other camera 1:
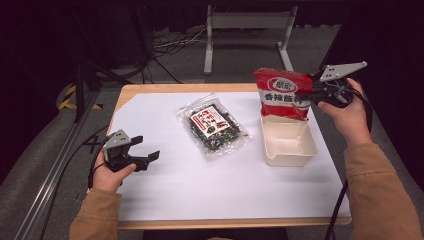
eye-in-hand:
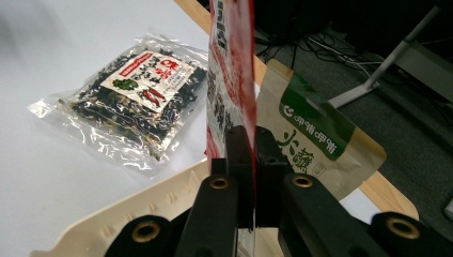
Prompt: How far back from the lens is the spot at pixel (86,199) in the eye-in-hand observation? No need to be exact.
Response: approx. 11 inches

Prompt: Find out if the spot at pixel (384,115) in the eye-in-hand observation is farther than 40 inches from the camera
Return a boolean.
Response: true

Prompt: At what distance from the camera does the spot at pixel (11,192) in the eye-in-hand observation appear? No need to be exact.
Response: approx. 11 inches

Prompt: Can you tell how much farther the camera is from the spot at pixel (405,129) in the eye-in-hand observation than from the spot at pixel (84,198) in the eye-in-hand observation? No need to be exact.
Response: approx. 46 inches

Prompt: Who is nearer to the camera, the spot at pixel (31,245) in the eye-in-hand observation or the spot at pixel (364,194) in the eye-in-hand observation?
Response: the spot at pixel (31,245) in the eye-in-hand observation

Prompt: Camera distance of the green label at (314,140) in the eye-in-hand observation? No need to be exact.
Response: approx. 8 inches

